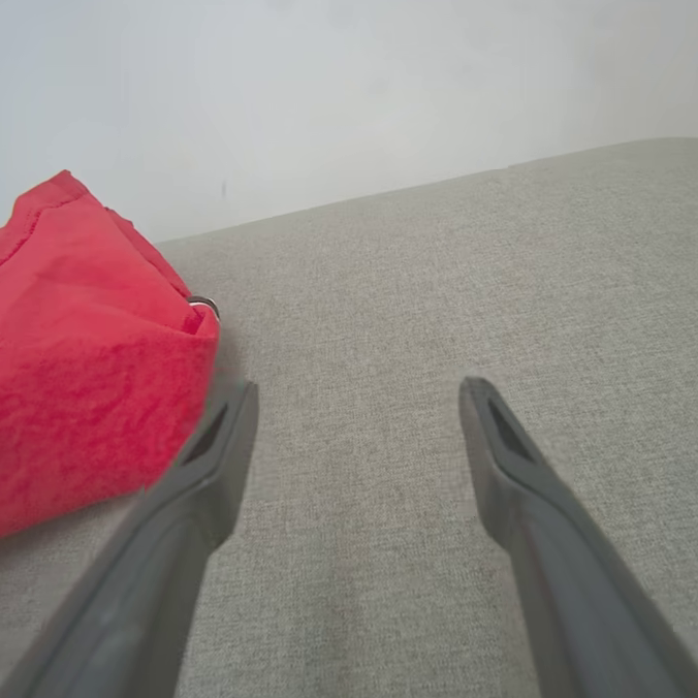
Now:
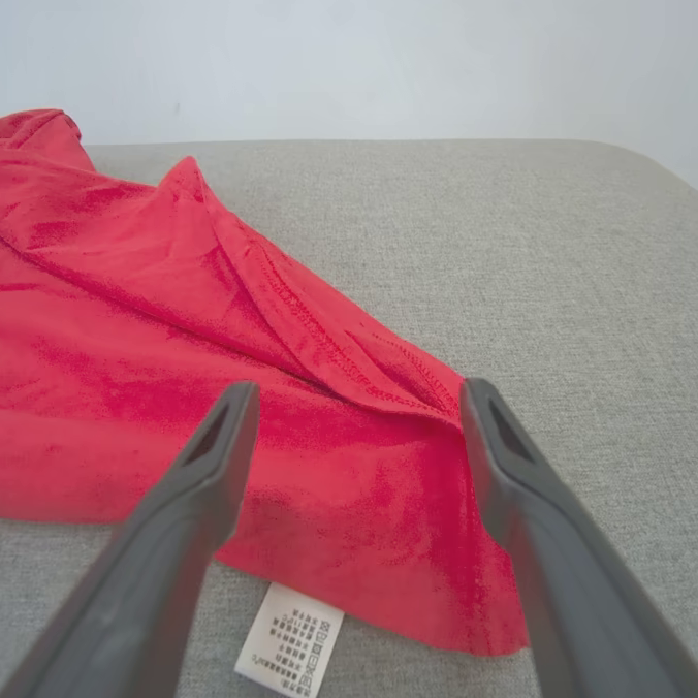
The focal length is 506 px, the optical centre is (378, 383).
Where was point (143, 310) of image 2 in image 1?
hidden
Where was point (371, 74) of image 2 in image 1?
[407, 118]
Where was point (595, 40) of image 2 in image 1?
[638, 31]
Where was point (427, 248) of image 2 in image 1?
[517, 305]
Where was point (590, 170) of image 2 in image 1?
[671, 174]
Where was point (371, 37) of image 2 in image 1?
[401, 81]
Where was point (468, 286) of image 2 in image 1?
[576, 345]
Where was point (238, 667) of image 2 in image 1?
out of view
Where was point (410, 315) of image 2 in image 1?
[518, 393]
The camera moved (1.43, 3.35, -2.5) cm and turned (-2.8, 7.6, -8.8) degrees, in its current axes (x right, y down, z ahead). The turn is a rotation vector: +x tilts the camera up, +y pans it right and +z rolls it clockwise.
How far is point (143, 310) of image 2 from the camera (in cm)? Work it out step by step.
Same point in image 1: hidden, so can't triangulate
Depth by eye: about 23.7 cm
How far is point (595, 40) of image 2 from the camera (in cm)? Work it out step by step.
Same point in image 1: (638, 31)
Lens distortion: too large to triangulate
Depth by eye: about 57.4 cm
